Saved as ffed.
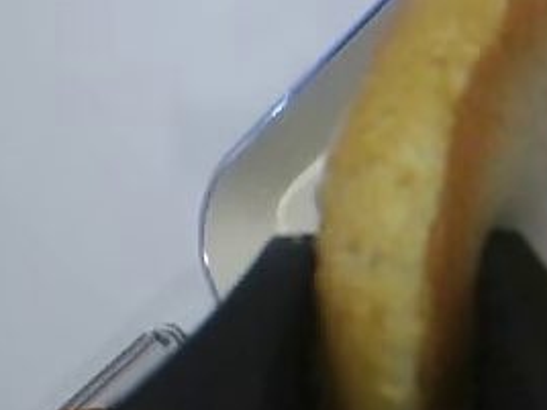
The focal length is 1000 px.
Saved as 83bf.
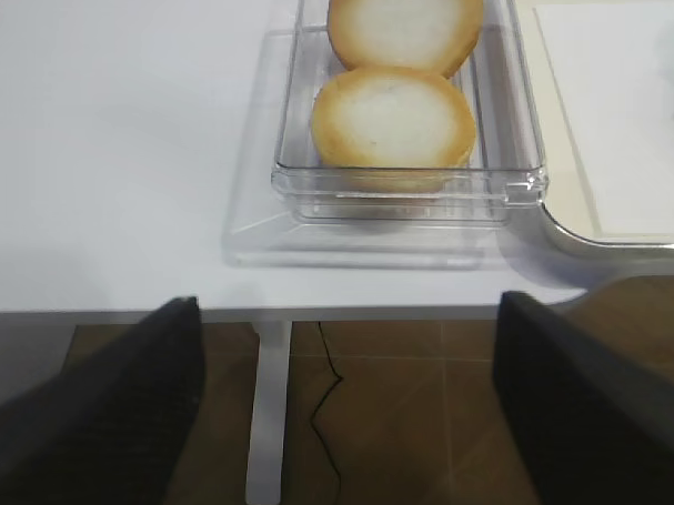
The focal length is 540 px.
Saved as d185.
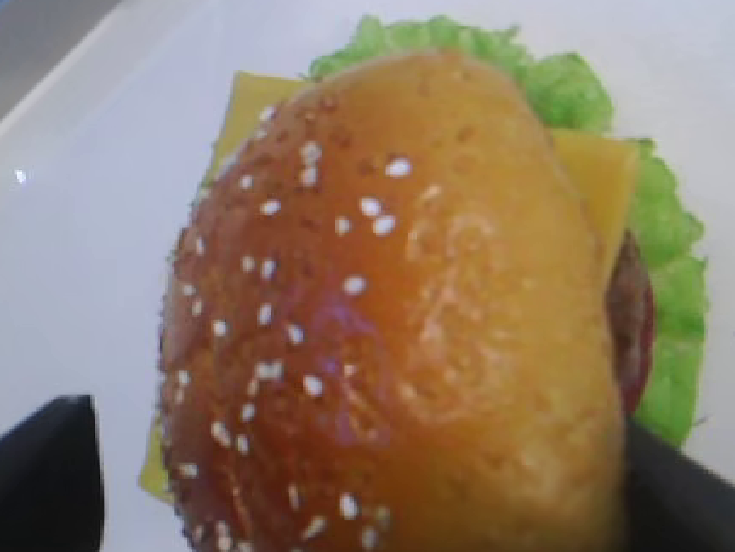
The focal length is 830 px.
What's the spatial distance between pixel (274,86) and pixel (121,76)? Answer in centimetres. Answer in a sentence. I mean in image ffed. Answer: Taking depth into account, pixel (274,86) and pixel (121,76) are 9.0 centimetres apart.
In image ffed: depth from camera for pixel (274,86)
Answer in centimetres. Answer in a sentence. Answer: Pixel (274,86) is at a depth of 34.7 centimetres.
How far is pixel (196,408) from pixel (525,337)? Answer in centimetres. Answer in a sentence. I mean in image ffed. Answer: The actual distance between pixel (196,408) and pixel (525,337) is close to 3.0 centimetres.
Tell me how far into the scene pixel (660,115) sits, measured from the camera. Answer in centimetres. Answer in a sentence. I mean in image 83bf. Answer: The depth at pixel (660,115) is 33.7 centimetres.
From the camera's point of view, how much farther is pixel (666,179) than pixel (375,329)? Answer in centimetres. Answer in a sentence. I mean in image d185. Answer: Pixel (666,179) is farther from the camera than pixel (375,329) by 7.4 centimetres.
